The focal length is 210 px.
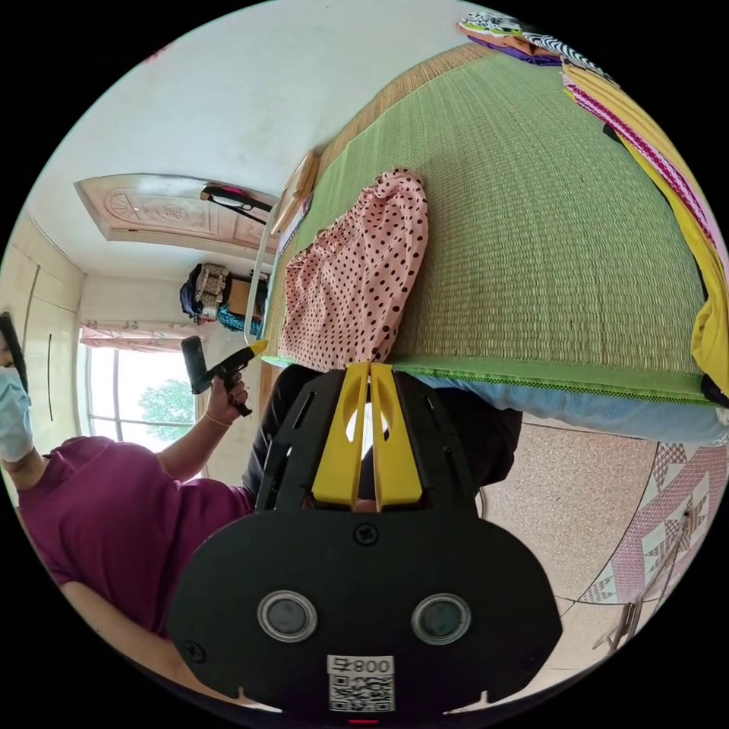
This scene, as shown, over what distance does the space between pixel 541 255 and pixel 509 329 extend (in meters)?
0.08

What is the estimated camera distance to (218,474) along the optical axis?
2.63 metres

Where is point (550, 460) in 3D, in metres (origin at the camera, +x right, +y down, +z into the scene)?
(0.586, 0.288, 0.493)

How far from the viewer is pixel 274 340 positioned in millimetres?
797

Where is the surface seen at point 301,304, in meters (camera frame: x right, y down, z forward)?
(-0.183, -0.179, 0.550)

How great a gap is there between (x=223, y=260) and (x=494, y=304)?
2.54 m

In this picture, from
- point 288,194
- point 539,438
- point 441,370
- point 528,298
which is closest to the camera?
point 528,298

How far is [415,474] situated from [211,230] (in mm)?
2303

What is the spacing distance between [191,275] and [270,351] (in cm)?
190.4

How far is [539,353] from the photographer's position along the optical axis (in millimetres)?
141

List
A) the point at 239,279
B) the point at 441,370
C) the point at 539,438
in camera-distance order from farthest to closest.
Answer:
the point at 239,279 > the point at 539,438 > the point at 441,370

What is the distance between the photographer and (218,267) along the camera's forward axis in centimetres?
182.2

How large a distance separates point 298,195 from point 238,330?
250.5cm

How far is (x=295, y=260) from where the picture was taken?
1.796ft

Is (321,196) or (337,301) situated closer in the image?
(337,301)

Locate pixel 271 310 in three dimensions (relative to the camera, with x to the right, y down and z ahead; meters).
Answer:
(-0.450, -0.277, 0.913)

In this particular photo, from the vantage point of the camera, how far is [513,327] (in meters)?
0.16

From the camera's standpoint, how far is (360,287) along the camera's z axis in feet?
1.10

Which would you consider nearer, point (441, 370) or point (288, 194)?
point (441, 370)

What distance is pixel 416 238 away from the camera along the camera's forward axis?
232 mm

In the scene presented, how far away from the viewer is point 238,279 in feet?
7.47

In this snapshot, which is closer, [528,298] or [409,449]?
[409,449]

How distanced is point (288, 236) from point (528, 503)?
1.43 meters
